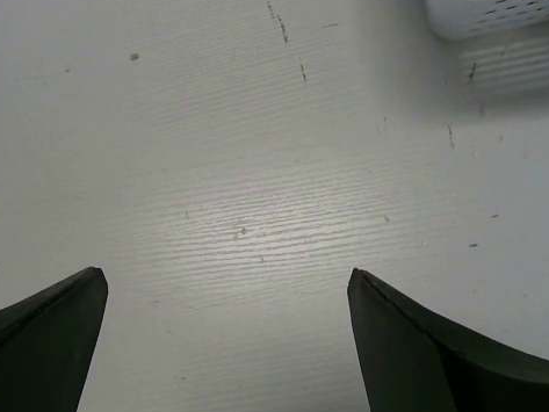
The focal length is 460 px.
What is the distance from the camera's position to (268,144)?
0.31 meters

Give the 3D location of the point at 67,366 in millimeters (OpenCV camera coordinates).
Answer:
(-55, 42, 114)

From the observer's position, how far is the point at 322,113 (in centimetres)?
30.6

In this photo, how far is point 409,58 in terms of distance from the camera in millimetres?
306

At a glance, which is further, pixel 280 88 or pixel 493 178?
pixel 280 88

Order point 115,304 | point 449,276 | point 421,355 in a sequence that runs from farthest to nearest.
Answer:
point 115,304 → point 449,276 → point 421,355

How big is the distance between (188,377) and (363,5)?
274 mm

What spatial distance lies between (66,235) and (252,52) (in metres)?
0.18

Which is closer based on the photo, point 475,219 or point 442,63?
point 475,219

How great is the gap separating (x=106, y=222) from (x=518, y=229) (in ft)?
0.86

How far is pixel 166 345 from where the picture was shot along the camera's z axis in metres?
0.29

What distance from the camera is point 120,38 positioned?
34.2 centimetres

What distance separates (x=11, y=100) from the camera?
34.6cm

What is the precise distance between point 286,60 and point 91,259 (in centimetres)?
19.3

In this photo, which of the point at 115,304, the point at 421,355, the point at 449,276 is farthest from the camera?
the point at 115,304

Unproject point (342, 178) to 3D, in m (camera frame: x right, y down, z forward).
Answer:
(0.043, -0.017, 0.295)

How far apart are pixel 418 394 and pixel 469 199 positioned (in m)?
0.21

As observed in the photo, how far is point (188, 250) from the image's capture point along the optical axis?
299mm

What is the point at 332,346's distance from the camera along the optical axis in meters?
0.27

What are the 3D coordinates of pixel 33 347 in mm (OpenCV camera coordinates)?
(-53, 31, 95)

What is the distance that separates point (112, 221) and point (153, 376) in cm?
11.0

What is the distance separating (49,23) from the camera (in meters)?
0.35

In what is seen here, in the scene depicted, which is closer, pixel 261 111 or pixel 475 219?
pixel 475 219
